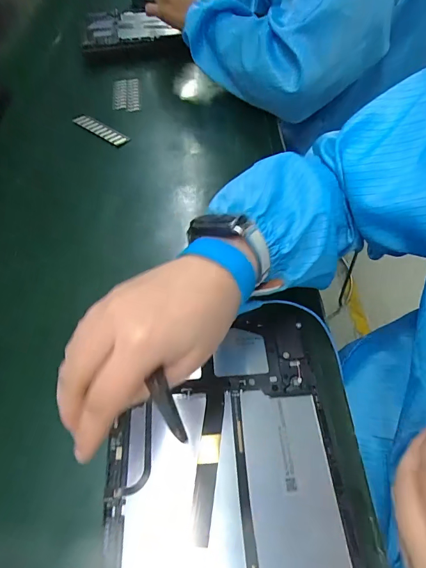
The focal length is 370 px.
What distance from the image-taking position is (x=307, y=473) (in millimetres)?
239

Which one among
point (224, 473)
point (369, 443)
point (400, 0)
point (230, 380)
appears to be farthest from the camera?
point (400, 0)

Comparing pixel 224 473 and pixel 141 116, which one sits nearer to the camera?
pixel 224 473

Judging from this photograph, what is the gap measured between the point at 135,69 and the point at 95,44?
84 millimetres

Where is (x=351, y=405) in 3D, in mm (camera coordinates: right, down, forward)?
(145, 127, 383)

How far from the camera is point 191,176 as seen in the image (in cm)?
46.4

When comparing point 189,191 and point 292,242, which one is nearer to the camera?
point 292,242

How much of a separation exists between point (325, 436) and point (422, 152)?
201 millimetres

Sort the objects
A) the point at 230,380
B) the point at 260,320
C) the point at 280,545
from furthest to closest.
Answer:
1. the point at 260,320
2. the point at 230,380
3. the point at 280,545

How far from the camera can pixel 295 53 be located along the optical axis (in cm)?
43.0

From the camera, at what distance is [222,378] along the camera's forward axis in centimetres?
27.8

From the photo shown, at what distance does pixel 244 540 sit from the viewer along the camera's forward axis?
21.8 centimetres

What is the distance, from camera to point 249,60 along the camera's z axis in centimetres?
46.9

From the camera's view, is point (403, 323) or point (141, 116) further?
point (141, 116)

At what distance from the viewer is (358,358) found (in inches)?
16.12

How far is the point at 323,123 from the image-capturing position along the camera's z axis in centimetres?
57.0

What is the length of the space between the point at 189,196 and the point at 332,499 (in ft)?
1.098

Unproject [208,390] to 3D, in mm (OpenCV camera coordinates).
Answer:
(-3, 79, 272)

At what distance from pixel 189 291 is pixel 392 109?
0.668ft

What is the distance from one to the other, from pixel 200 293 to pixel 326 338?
5.87 inches

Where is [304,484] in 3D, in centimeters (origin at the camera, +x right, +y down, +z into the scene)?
(5.9, 12.9, 23.6)

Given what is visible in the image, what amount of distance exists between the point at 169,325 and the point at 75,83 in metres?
0.578

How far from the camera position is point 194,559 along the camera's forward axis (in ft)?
0.709
